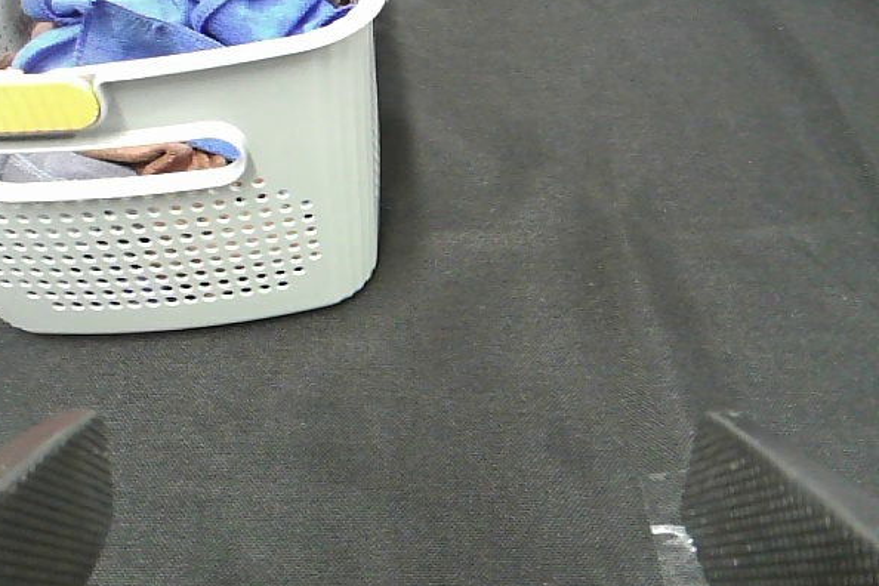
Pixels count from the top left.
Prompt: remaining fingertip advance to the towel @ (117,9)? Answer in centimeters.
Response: 36.8 cm

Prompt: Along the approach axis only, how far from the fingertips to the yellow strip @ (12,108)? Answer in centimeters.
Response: 19.1 cm

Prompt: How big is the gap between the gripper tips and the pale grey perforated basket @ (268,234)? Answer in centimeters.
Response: 27.3 cm

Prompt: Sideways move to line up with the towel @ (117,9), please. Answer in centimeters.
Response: left by 16.5 cm

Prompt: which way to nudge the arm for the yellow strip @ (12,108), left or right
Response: left

